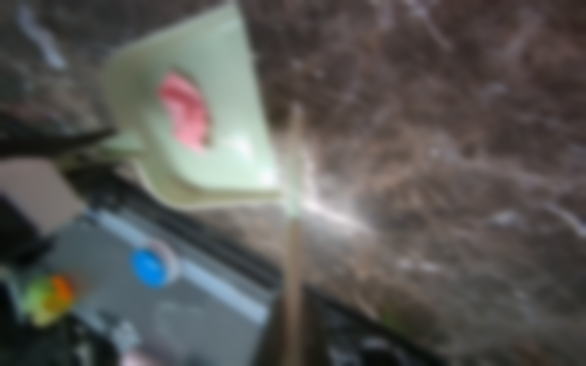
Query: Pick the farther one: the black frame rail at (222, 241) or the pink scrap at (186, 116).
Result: The black frame rail
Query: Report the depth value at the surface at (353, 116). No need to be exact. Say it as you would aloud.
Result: Twenty-three centimetres
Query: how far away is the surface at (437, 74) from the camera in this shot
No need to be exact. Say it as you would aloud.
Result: Twenty centimetres
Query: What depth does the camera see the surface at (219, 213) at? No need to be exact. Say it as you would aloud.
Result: Thirty-three centimetres
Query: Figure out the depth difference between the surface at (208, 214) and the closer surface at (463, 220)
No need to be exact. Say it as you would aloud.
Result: Eleven centimetres
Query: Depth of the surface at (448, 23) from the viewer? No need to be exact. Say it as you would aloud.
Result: Nineteen centimetres
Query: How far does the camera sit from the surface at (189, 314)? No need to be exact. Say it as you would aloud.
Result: Forty-three centimetres
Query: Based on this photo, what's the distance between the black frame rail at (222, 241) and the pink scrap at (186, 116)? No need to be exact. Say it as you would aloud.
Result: Twenty-three centimetres
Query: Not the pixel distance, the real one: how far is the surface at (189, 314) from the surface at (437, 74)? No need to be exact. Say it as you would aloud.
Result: Fifty-five centimetres
